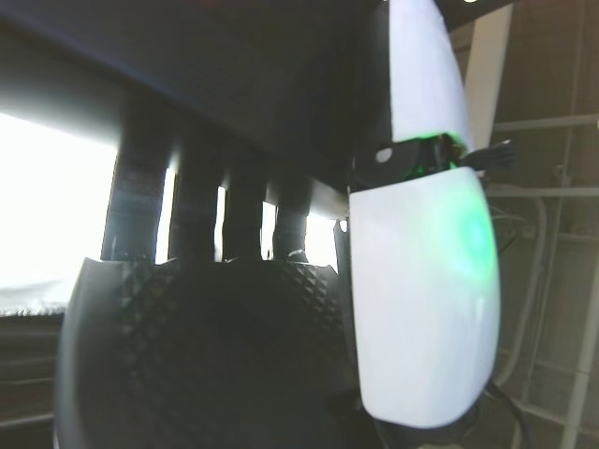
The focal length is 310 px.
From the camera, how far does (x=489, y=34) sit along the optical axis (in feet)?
5.816

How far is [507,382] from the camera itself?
1.956m

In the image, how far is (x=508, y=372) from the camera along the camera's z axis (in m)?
1.934

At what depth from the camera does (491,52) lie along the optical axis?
5.767 feet

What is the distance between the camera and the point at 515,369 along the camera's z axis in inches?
76.80

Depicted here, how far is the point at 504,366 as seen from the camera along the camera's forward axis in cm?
195.1

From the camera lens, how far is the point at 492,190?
1.936 metres

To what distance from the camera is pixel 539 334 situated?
1924 mm

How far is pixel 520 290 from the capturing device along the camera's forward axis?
6.378ft
